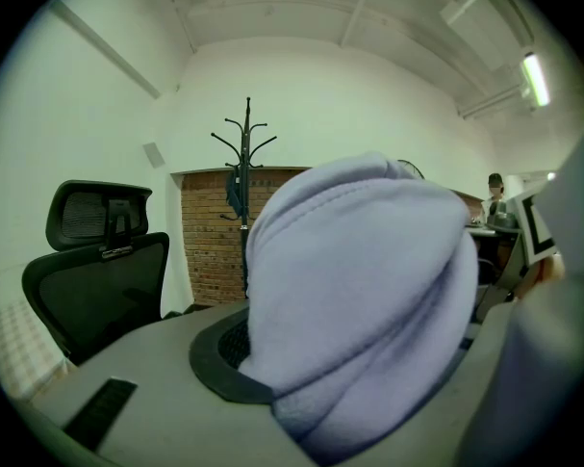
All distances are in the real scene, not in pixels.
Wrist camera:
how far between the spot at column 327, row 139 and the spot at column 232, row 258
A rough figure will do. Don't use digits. One hundred thirty-two centimetres.
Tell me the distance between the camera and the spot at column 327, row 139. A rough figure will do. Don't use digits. One hundred three centimetres.
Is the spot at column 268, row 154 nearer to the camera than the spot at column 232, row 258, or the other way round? The spot at column 268, row 154.
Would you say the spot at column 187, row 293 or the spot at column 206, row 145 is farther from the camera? The spot at column 187, row 293.
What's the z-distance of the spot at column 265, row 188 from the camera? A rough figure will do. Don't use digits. One hundred twenty centimetres.
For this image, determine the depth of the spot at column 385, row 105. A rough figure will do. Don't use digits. Ninety-nine centimetres.
